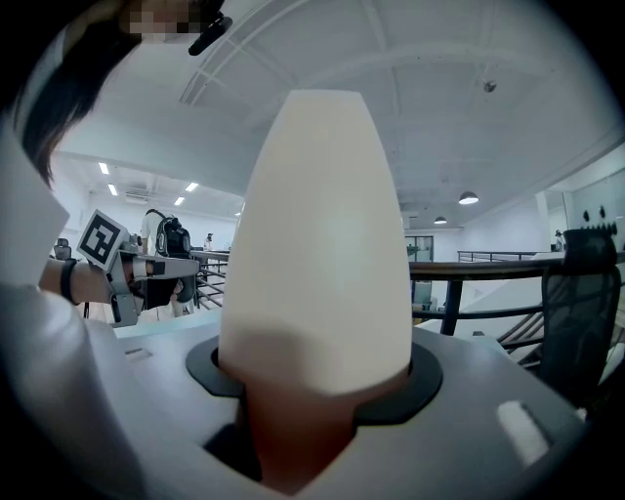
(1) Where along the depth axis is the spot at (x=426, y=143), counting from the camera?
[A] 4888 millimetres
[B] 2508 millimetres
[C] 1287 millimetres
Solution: [B] 2508 millimetres
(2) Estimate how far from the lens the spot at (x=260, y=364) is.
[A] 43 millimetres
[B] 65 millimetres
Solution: [A] 43 millimetres
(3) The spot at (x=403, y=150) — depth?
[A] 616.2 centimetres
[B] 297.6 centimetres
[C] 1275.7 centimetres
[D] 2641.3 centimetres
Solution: [B] 297.6 centimetres
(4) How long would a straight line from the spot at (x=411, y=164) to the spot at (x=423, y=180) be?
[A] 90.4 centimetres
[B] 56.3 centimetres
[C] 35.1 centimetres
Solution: [A] 90.4 centimetres
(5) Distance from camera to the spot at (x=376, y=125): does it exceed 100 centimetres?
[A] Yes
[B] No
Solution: [A] Yes
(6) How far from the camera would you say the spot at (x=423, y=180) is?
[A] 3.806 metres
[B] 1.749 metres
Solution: [A] 3.806 metres
